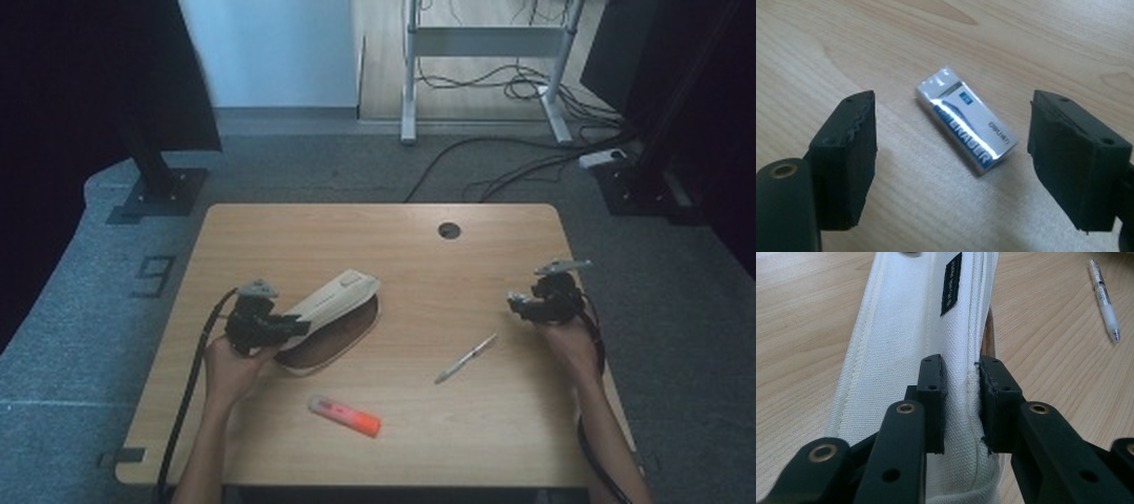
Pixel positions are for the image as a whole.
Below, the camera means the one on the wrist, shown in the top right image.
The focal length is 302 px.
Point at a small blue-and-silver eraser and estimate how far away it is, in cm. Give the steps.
Location: (967, 118)
Edge pixels: (930, 76), (1000, 158)
Size in pixels = √((1000 - 930)² + (158 - 76)²) = 108 px
Physical size ≈ 4.3 cm
Distance = focal length × physical size / size in pixels = 302 × 4.3 / 108 = 12.0 cm
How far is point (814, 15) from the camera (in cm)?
15.4
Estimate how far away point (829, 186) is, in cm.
6.9
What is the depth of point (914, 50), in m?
0.145
